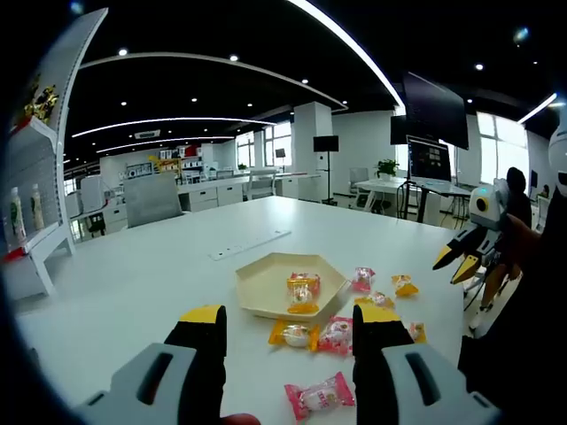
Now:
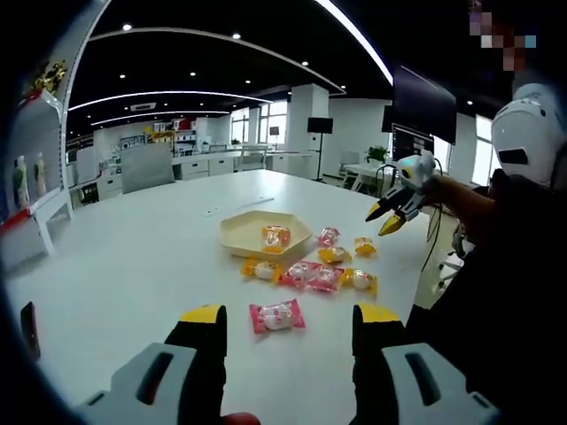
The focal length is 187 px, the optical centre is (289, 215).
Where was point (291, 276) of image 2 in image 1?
[330, 341]
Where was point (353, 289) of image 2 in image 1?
hidden
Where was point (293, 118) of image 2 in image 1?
[298, 138]
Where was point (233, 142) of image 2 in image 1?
[240, 166]
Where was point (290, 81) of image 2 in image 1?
[291, 100]
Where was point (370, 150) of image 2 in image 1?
[380, 165]
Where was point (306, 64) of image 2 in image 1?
[305, 82]
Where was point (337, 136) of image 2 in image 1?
[344, 153]
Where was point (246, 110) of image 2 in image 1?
[251, 134]
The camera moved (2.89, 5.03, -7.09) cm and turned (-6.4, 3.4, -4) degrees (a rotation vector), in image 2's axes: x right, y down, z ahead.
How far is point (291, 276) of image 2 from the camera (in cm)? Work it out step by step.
In image 1: (330, 341)
Lens distortion: too large to triangulate
Estimated depth ≈ 30.3 cm
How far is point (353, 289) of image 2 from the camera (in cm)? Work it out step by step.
In image 1: hidden, so can't triangulate
Estimated depth ≈ 29.2 cm
